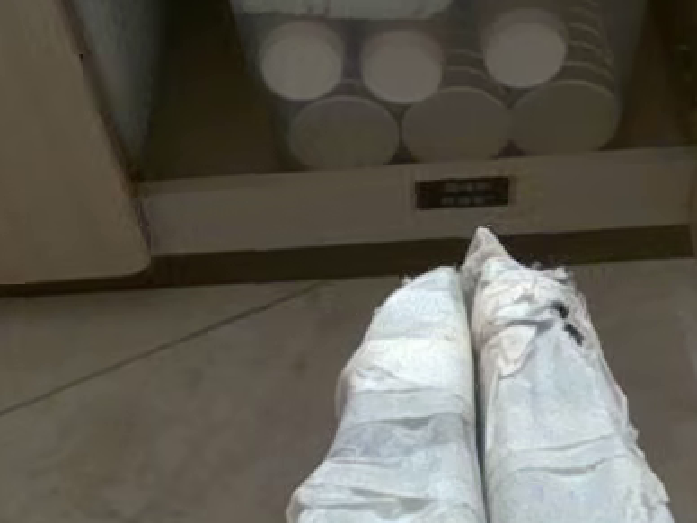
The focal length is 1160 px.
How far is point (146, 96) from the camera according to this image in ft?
2.978

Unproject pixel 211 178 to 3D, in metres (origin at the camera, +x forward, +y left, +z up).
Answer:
(0.858, 0.100, 0.058)

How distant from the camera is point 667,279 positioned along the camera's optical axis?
2.949ft

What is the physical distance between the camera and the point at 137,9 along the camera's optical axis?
0.859 meters

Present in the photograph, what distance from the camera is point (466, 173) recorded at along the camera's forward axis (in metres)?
0.831

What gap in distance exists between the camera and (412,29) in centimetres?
77.8

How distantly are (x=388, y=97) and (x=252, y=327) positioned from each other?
0.211m

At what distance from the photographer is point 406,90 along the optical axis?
32.24 inches

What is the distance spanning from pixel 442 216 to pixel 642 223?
0.151 meters

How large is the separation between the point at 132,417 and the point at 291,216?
0.628 ft

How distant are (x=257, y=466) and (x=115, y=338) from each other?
0.168 meters

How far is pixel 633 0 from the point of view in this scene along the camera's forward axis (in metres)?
0.758

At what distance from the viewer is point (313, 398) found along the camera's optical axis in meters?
0.854

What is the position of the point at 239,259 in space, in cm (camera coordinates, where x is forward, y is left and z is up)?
(92.7, 8.6, -0.1)

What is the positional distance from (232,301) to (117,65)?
20.4cm

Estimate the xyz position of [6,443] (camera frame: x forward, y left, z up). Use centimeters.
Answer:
(85.8, 25.4, -13.6)

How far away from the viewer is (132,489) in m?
0.822

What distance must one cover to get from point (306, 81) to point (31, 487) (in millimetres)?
350
